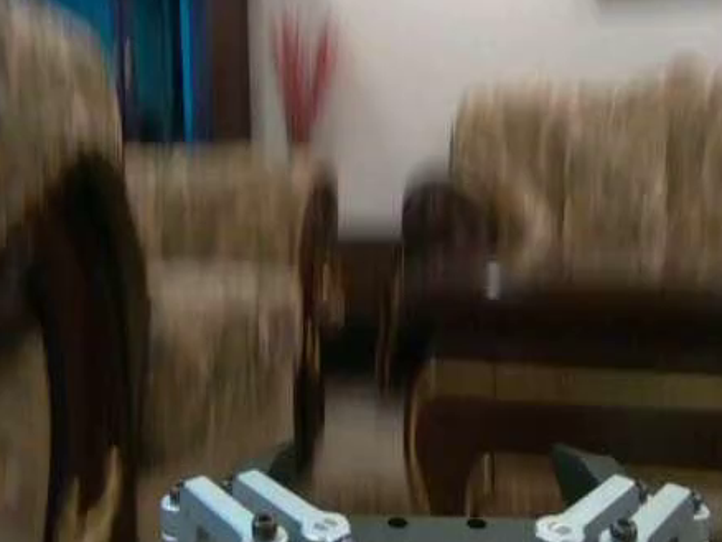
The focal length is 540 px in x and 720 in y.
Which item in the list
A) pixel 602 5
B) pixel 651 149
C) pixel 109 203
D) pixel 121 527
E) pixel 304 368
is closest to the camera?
pixel 109 203

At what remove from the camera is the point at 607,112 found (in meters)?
2.07

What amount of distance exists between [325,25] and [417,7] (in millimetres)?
482

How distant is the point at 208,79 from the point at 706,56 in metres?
2.33

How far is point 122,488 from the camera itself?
29.93 inches

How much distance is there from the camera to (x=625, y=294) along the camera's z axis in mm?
634

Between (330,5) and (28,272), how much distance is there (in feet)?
7.97

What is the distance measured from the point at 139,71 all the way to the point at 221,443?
217.3 centimetres

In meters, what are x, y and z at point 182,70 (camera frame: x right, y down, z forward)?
(-0.915, -0.781, 2.830)

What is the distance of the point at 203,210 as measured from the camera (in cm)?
139.6

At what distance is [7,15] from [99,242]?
0.679 feet

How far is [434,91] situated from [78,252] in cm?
226.3

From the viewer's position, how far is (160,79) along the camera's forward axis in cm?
283.1

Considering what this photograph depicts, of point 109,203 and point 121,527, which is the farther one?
point 121,527

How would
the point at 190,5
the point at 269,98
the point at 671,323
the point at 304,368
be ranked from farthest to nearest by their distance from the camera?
1. the point at 269,98
2. the point at 190,5
3. the point at 304,368
4. the point at 671,323

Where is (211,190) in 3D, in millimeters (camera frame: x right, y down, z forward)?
(-382, -158, 1414)

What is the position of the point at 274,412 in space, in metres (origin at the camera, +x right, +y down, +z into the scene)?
(-0.198, 0.246, 1.257)

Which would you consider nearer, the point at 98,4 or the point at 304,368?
the point at 304,368

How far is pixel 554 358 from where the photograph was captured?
0.67m

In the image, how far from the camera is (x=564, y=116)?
198.2 centimetres

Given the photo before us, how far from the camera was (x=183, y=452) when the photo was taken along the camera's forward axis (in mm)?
919

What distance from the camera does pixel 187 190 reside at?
1431mm

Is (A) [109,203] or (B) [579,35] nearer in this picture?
(A) [109,203]
